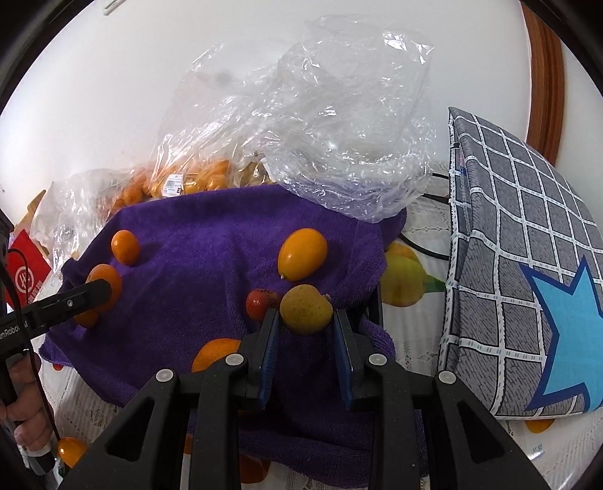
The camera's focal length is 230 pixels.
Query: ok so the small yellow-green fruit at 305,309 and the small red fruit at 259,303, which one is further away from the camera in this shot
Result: The small red fruit is deeper.
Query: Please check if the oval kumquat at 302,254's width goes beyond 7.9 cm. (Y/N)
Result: N
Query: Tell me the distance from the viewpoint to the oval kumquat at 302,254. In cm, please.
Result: Estimated at 16.0 cm.
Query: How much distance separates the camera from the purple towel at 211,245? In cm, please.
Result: Estimated at 21.2 cm.
